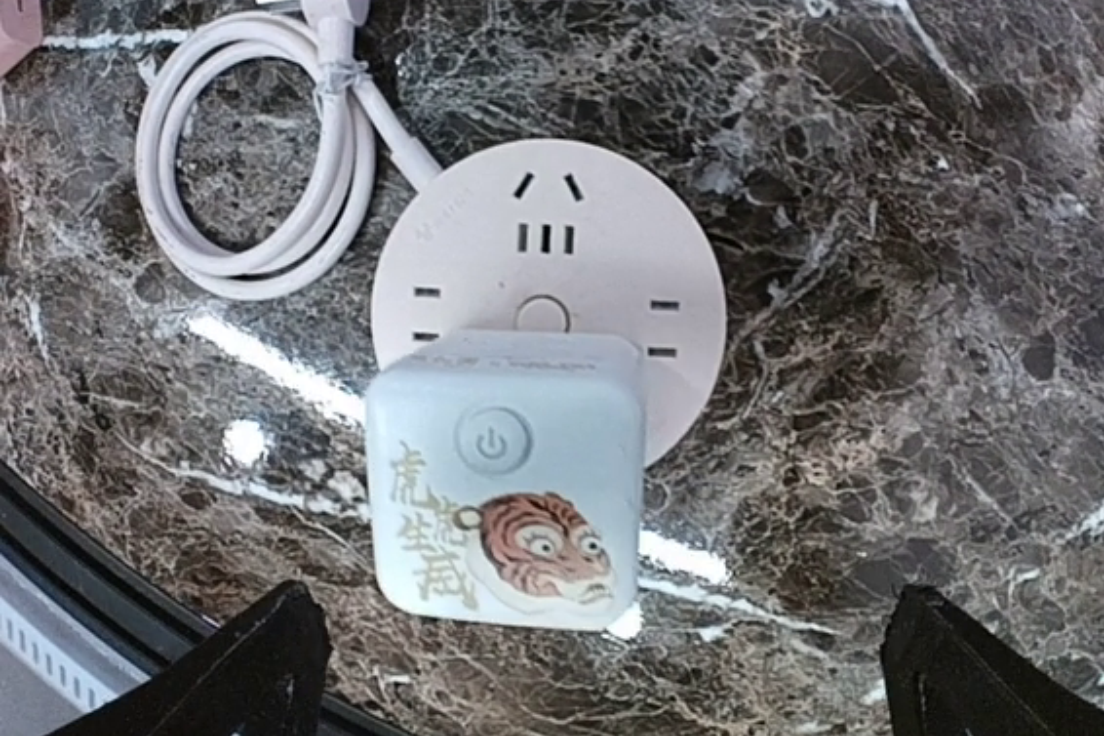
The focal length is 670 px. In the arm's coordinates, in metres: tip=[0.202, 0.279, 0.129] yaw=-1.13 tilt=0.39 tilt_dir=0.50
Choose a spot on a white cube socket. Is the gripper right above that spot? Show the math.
White cube socket: at (504, 438)
Where the gripper would land: (612, 548)
Offset right in the image ≈ -0.020 m
Offset up in the image ≈ 0.023 m
Image right, in the arm's axes = (cos(yaw), sin(yaw)) = (cos(-1.13), sin(-1.13)) = (0.427, -0.904)
Image up, in the arm's axes = (-sin(yaw), cos(yaw)) = (0.904, 0.427)
Move = offset right * image right + offset up * image up = -0.020 * (0.427, -0.904) + 0.023 * (0.904, 0.427) = (0.012, 0.028) m
Target = tip + move = (0.202, 0.279) + (0.012, 0.028) = (0.214, 0.307) m
Distance to move = sqrt(0.012^2 + 0.028^2) = 0.030 m
Lined up (within 0.02 m)? 0.030 >= 0.02, so no
